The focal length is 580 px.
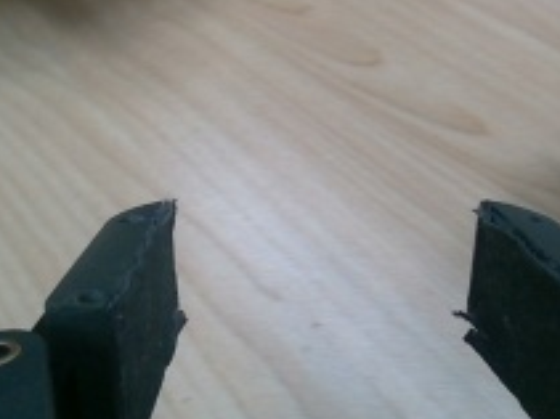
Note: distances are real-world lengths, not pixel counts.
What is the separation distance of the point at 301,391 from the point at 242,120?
3.98 inches

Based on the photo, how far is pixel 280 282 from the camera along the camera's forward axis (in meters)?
0.177

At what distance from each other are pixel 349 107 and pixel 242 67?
1.83 inches

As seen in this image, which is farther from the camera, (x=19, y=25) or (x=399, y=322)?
(x=19, y=25)

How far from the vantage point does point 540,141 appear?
0.198 metres

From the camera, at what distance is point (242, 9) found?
0.247 metres

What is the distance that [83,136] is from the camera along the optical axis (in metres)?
0.215

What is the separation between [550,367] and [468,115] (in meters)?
0.147

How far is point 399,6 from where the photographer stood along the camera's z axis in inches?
9.47

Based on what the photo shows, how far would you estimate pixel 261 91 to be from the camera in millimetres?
221

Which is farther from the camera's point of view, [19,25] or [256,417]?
[19,25]

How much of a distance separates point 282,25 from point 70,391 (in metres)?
0.201

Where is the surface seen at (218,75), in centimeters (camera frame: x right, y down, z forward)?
(-2.4, -5.3, 22.7)

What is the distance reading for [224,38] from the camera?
238 millimetres

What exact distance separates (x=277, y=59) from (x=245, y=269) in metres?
0.092

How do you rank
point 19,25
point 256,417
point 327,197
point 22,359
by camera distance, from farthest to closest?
point 19,25 > point 327,197 > point 256,417 > point 22,359

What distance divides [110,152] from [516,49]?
0.522 feet

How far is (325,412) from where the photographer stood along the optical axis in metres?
0.156

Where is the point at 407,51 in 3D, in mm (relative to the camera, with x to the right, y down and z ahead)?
(50, -62, 226)

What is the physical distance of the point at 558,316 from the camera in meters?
0.072

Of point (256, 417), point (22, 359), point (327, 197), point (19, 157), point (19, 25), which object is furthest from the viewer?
point (19, 25)

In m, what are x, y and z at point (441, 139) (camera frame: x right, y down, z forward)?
(0.057, -0.025, 0.202)

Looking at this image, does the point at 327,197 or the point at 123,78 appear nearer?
the point at 327,197
